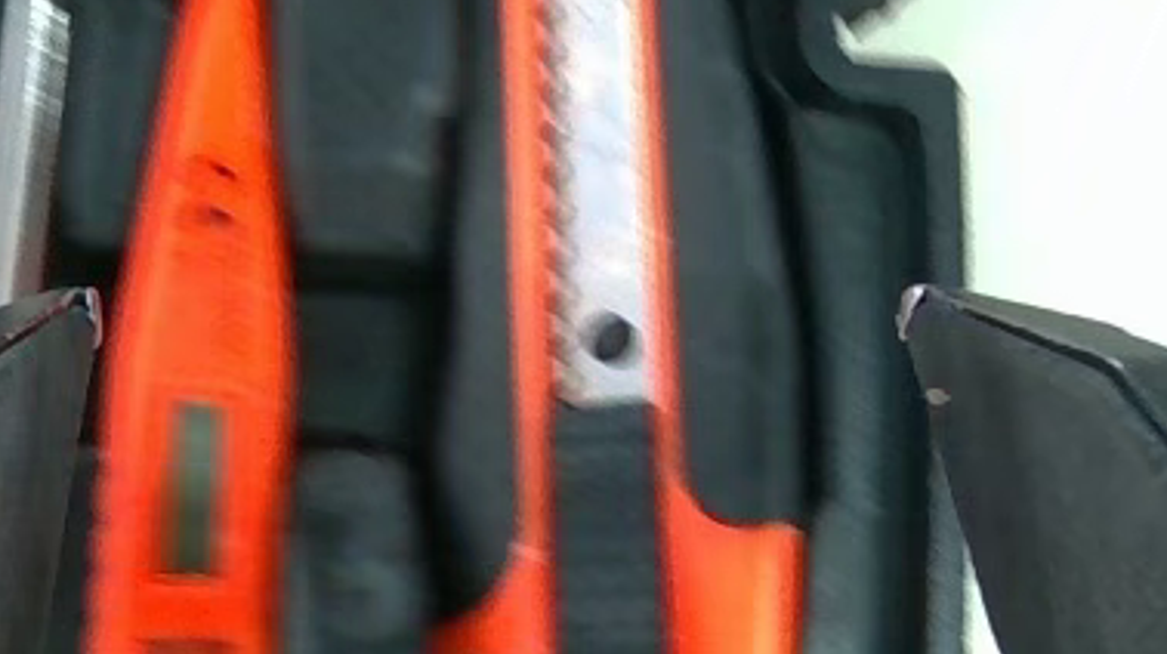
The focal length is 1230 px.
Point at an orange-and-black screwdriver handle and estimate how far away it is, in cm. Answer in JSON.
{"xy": [199, 411], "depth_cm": 12.1}
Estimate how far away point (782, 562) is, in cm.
12.0
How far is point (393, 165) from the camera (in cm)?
12.9
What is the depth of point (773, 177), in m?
0.132
